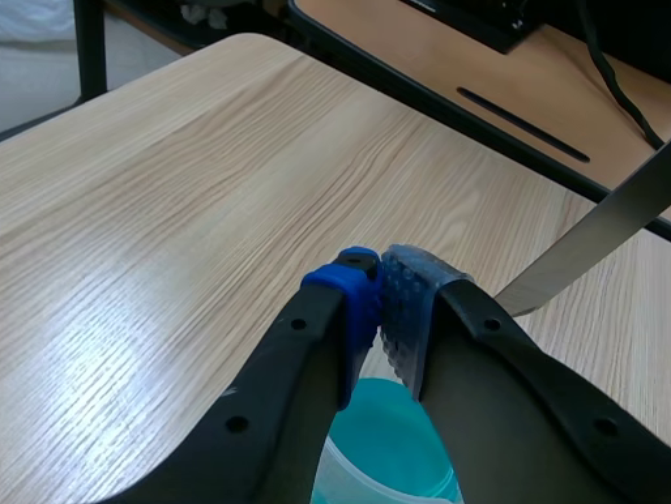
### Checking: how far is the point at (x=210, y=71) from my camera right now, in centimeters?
51.7 cm.

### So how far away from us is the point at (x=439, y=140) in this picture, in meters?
0.539 m.

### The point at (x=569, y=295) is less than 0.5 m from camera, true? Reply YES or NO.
YES.

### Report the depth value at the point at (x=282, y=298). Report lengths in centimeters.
35.0 cm.

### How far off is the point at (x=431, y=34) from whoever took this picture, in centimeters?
72.4 cm.

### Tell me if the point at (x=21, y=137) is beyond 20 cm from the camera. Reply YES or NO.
YES.

